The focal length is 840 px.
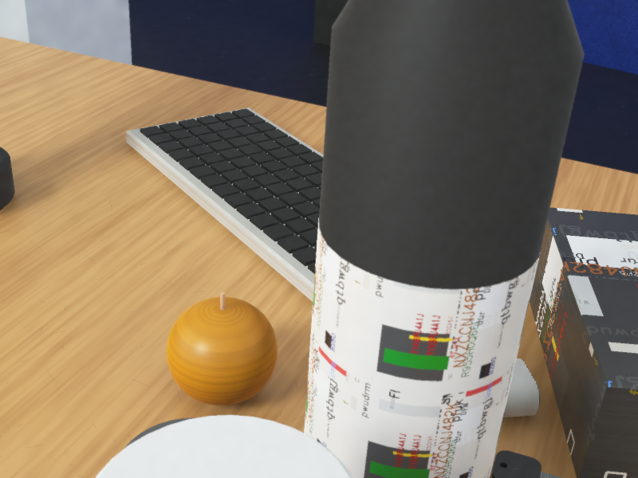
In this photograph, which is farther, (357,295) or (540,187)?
(357,295)

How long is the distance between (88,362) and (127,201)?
204 mm

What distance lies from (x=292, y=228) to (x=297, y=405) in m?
0.174

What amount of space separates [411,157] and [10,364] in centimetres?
31.3

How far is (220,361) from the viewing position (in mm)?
432

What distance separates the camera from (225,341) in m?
0.434

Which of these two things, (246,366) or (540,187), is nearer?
(540,187)

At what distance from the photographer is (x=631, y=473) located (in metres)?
0.423

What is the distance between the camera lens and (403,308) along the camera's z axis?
0.302 m

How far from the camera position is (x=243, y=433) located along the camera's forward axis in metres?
0.257

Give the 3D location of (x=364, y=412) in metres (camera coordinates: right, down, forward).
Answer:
(0.018, 0.069, 0.332)

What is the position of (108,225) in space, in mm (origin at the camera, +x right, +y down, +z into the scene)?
(-159, -11, 631)

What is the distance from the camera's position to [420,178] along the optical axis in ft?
0.905

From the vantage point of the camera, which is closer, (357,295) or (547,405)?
(357,295)

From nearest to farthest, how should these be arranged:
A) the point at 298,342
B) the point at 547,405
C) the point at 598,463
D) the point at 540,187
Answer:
1. the point at 540,187
2. the point at 598,463
3. the point at 547,405
4. the point at 298,342

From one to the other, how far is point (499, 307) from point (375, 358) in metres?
0.050

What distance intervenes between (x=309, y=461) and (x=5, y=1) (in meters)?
1.617

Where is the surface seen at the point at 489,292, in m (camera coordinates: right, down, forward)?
(0.061, 0.019, 0.300)

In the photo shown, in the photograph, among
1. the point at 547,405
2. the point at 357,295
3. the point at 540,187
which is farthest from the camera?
the point at 547,405

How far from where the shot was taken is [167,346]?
1.483 ft

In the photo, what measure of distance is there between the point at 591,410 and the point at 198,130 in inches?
17.96

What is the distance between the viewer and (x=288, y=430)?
0.260 meters

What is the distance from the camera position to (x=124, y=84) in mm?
895
